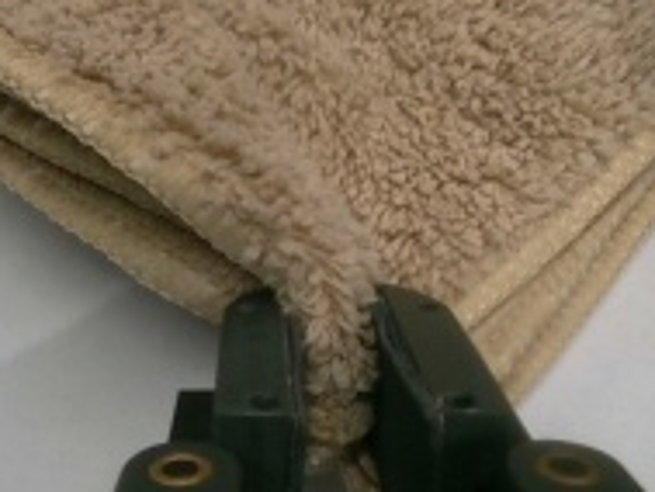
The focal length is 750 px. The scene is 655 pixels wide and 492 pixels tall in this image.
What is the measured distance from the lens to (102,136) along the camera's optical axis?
0.300ft

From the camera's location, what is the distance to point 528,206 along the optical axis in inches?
4.66

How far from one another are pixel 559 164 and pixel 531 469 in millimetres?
68

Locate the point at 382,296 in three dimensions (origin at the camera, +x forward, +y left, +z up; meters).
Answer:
(0.094, -0.007, -0.006)

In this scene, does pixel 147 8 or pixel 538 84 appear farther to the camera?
pixel 538 84

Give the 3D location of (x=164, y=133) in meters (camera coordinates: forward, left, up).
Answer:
(0.095, 0.021, 0.014)

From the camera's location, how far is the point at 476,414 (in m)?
0.071

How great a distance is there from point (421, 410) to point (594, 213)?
0.200 feet

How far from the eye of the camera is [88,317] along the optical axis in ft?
0.395

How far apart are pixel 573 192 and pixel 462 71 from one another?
29mm

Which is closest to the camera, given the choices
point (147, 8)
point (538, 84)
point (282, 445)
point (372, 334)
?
point (282, 445)

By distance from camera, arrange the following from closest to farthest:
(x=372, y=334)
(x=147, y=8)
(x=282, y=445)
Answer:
(x=282, y=445) < (x=372, y=334) < (x=147, y=8)

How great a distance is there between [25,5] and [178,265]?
0.142 feet

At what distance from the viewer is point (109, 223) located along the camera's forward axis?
98 millimetres

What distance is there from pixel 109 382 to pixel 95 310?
0.042ft

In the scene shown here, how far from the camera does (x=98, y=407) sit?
114 millimetres

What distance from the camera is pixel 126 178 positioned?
0.098 m

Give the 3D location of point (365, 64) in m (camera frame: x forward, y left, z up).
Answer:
(0.131, -0.006, 0.030)

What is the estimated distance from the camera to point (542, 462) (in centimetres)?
6.9

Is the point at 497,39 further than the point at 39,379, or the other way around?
the point at 497,39

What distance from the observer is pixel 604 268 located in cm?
14.1

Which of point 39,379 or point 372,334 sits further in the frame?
point 39,379
